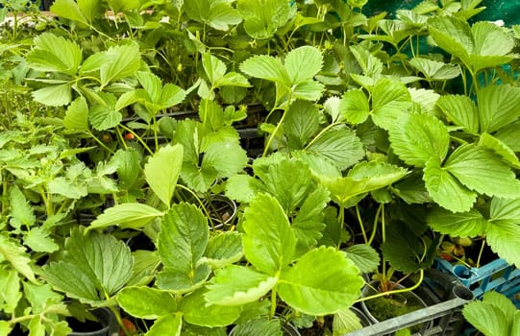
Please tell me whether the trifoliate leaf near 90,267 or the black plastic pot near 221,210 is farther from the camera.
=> The black plastic pot
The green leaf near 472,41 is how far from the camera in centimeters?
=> 94.5 centimeters
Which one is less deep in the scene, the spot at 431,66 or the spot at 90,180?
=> The spot at 90,180
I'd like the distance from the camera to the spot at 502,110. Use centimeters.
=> 87.8 centimeters
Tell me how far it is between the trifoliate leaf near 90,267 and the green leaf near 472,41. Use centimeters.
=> 60.6 centimeters
